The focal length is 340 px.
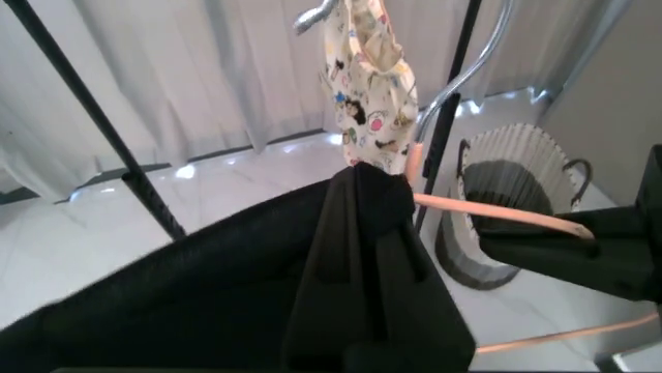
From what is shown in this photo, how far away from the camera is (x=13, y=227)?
4.815 feet

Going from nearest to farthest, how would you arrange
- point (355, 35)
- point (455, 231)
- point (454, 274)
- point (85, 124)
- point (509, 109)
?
point (355, 35) < point (455, 231) < point (454, 274) < point (85, 124) < point (509, 109)

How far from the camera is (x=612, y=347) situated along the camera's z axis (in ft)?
3.599

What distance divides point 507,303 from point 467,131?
2.993 ft

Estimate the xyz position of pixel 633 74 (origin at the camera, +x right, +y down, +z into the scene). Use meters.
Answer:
(1.180, -0.447, 1.287)

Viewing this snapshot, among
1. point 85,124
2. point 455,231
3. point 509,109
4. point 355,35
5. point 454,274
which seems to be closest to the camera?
point 355,35

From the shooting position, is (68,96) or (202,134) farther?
(202,134)

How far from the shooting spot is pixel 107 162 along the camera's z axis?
5.226 feet

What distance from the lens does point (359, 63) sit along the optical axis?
583 mm

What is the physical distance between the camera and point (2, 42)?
1.085 m

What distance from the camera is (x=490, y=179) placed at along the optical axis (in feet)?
4.231

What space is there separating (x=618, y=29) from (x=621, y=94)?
9.99 inches

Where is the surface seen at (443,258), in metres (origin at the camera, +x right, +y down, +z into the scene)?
(0.414, 0.253, 1.223)

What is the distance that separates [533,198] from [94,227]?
5.847ft

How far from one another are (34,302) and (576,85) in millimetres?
2431

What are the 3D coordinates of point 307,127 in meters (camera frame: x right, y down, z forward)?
(-0.114, -0.317, 1.748)

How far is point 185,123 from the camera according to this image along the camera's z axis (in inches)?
61.10

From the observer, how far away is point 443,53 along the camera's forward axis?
161.3cm

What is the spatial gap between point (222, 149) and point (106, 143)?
0.515 m

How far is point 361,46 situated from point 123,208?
1.412 m

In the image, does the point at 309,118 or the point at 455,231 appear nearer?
the point at 455,231

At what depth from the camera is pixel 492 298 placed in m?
1.205

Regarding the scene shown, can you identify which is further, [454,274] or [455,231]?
[454,274]
